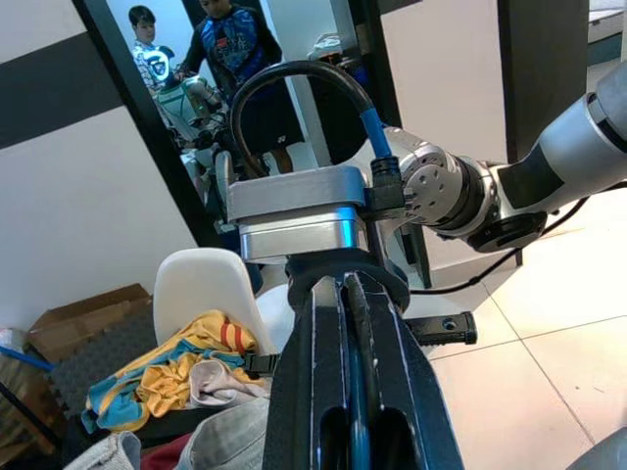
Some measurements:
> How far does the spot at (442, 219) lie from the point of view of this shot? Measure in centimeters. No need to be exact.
31 centimeters
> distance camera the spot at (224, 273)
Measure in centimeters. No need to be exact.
82 centimeters
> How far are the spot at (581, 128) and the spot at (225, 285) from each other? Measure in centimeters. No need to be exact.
70 centimeters
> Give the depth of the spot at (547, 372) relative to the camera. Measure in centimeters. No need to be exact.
108 centimeters
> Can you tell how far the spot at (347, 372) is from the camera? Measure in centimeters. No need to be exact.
7 centimeters
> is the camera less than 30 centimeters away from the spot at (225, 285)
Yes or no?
no
